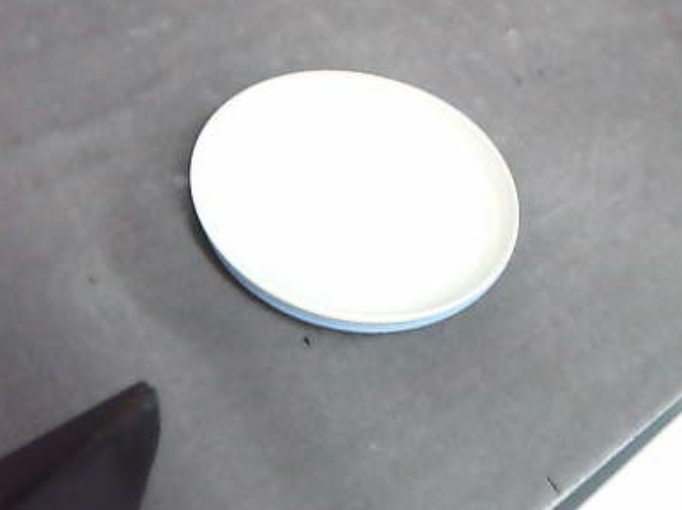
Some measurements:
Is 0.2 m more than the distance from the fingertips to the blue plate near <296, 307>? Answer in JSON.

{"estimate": false}

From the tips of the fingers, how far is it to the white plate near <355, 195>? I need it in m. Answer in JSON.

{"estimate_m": 0.405}

